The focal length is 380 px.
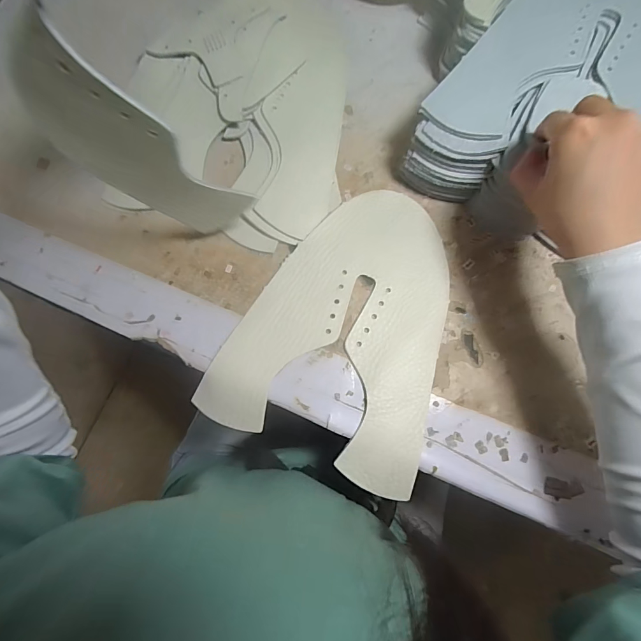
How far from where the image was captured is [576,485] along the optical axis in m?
0.32

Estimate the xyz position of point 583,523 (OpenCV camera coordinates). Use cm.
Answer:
(21.6, 16.7, 31.1)

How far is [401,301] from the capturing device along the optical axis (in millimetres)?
349

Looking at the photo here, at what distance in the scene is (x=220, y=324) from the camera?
342 millimetres

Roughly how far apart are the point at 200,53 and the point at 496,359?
40.1 cm

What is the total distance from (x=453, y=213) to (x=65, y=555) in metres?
0.38

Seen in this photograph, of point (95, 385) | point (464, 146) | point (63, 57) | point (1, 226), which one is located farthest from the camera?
point (95, 385)

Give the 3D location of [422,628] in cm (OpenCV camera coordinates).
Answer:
(4.7, 14.3, 17.5)

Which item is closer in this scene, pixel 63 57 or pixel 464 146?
pixel 63 57

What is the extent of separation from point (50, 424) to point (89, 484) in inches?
41.66

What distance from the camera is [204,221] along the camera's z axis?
0.32m

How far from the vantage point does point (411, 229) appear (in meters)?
0.36

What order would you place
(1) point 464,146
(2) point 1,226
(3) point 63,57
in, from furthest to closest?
(2) point 1,226 → (1) point 464,146 → (3) point 63,57

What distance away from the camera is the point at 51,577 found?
0.17 metres

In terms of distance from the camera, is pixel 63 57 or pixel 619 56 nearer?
pixel 63 57

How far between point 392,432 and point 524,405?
0.12m

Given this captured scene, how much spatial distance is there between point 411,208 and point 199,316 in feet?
0.74

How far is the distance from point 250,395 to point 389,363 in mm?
126

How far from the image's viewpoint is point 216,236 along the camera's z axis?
359 millimetres

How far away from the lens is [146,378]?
1.21 m

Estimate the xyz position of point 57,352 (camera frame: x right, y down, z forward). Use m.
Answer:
(-0.788, 0.095, 1.135)

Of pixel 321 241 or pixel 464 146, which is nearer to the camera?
pixel 464 146

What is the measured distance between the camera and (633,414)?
229 millimetres
